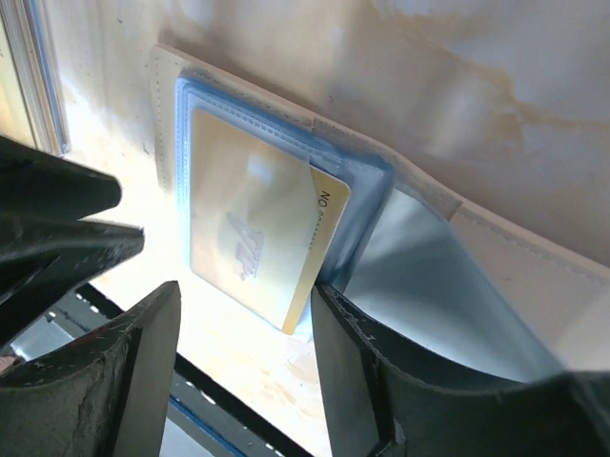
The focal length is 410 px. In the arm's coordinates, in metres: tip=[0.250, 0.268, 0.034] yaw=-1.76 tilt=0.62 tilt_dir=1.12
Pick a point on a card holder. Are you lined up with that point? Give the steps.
Card holder: pixel (518, 257)
Where the gripper would land, going straight down: (261, 270)
Offset right in the picture ≈ 0.073 m
Offset up in the picture ≈ 0.041 m
Picture right, in the arm's axes = (cos(yaw), sin(yaw)) = (cos(-1.76), sin(-1.76)) = (-0.188, -0.982)
Picture up, in the arm's axes = (-sin(yaw), cos(yaw)) = (0.982, -0.188)
Move = offset right × picture right + offset up × picture up = 0.073 × (-0.188, -0.982) + 0.041 × (0.982, -0.188) = (0.027, -0.079) m
New position = tip + move = (0.250, 0.268) + (0.027, -0.079) = (0.277, 0.189) m
Distance to move = √(0.027² + (-0.079)²) = 0.083 m
Lined up (within 0.02 m)? 0.083 ≥ 0.02, so no
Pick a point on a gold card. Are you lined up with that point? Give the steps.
Gold card: pixel (252, 228)
Where the gripper would land, going straight down: (261, 270)
Offset right in the picture ≈ -0.004 m
Offset up in the picture ≈ 0.019 m
Picture right, in the arm's axes = (cos(yaw), sin(yaw)) = (cos(-1.76), sin(-1.76)) = (-0.188, -0.982)
Picture up, in the arm's axes = (-sin(yaw), cos(yaw)) = (0.982, -0.188)
Move = offset right × picture right + offset up × picture up = -0.004 × (-0.188, -0.982) + 0.019 × (0.982, -0.188) = (0.019, 0.000) m
New position = tip + move = (0.250, 0.268) + (0.019, 0.000) = (0.269, 0.268) m
Distance to move = √(0.019² + 0.000²) = 0.019 m
Lined up (within 0.02 m)? 0.019 < 0.02, so yes
